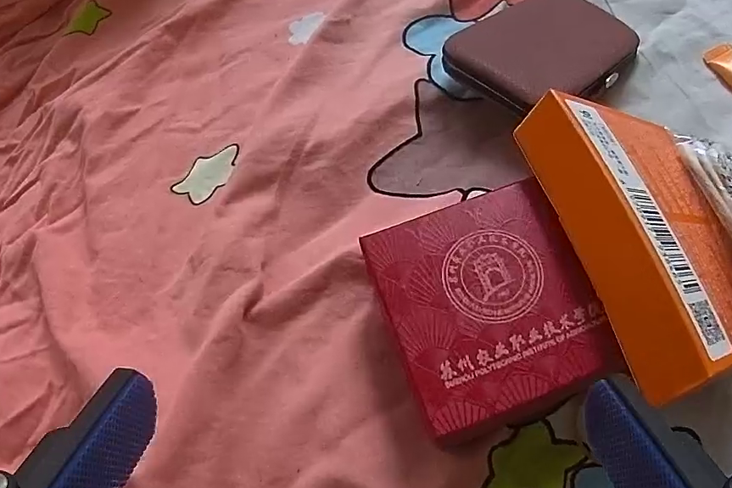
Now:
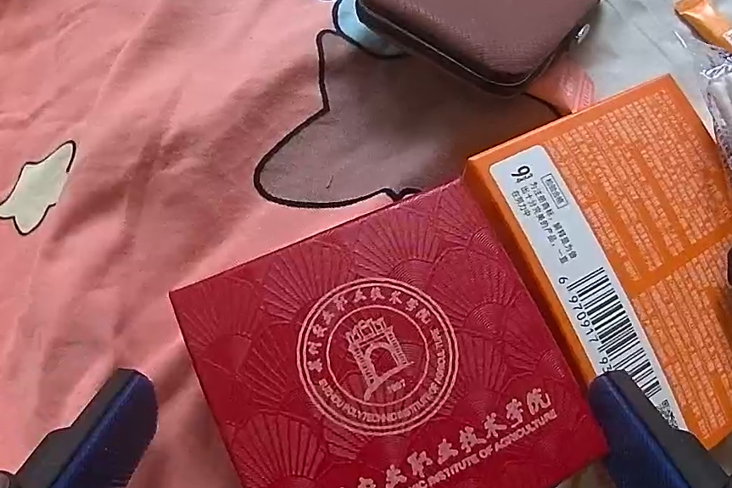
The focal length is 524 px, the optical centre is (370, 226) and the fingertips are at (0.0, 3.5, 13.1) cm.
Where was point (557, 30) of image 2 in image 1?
[586, 79]
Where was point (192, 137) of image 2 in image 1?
[324, 146]
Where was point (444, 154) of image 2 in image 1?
[500, 166]
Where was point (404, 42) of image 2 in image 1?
[477, 89]
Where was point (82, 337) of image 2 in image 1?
[238, 266]
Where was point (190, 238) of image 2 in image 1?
[319, 213]
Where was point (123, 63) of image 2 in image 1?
[277, 93]
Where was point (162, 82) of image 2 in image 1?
[305, 108]
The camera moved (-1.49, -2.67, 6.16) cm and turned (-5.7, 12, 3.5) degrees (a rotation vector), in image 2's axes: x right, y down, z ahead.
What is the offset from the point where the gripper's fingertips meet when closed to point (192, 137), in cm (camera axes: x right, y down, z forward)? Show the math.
Same point in image 1: (324, 146)
Lens distortion: too large to triangulate
Depth by eye ≈ 14.0 cm
Right of the camera ≈ -5.0 cm
Down from the camera ≈ -2.5 cm
Offset = (right, down, depth) − fingertips = (-5.0, -2.5, 14.0) − (0.0, 3.5, 13.1) = (-5.0, -6.0, 0.9) cm
If I closed now, would that point be between the fingertips? no
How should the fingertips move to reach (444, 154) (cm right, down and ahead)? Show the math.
Same point in image 1: (500, 166)
Lens distortion: too large to triangulate
Depth by eye ≈ 15.4 cm
Right of the camera = (x − centre x) × depth / focal length = (444 − 370) × 15.4 / 524 = 2.2 cm
Down from the camera = (y − centre y) × depth / focal length = (154 − 226) × 15.4 / 524 = -2.1 cm
Offset = (right, down, depth) − fingertips = (2.2, -2.1, 15.4) − (0.0, 3.5, 13.1) = (2.2, -5.6, 2.3) cm
If I closed now, would that point be between the fingertips? no
